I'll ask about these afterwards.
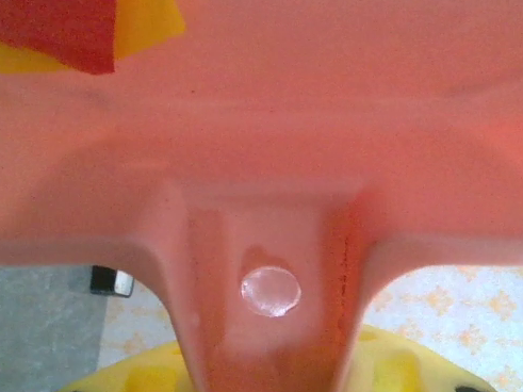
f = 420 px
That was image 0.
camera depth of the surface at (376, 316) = 0.834 meters
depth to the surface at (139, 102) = 0.070 meters
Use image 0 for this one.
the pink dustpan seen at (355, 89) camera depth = 0.070 meters
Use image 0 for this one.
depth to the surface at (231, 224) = 0.061 meters
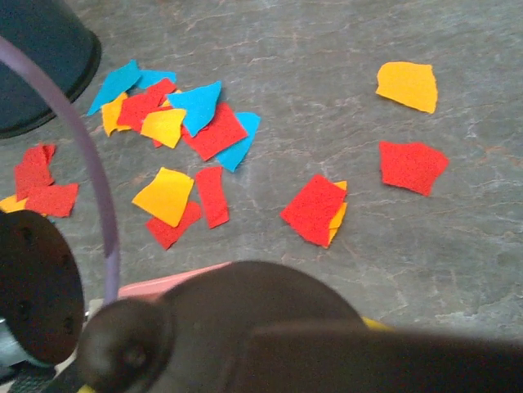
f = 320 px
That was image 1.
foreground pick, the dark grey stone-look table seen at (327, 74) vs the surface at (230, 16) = the dark grey stone-look table seen at (327, 74)
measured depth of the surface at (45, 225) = 0.122 meters
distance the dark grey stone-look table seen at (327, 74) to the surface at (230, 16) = 0.193 meters
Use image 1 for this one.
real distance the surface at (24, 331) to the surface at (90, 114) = 0.398 meters
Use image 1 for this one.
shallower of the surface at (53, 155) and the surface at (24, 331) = the surface at (24, 331)
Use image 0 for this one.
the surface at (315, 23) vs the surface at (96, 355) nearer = the surface at (315, 23)
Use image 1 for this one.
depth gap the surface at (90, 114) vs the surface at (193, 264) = 0.127 meters
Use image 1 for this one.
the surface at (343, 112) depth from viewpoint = 0.346 meters
